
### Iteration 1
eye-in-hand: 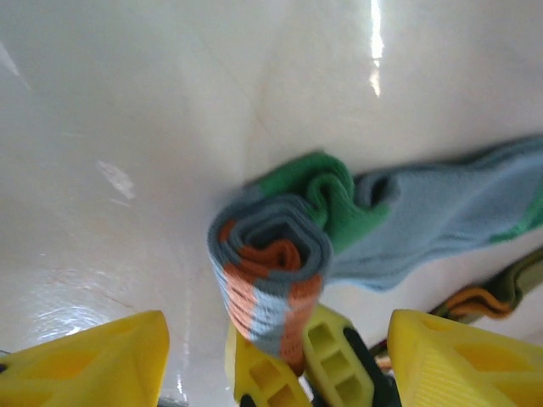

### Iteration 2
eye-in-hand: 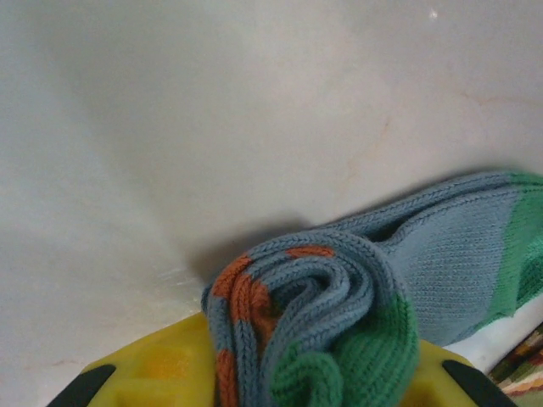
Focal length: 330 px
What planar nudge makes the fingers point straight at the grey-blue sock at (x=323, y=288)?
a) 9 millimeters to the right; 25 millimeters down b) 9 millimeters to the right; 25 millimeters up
b)
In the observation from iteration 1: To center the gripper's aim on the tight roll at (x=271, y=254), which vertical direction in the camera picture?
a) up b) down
a)
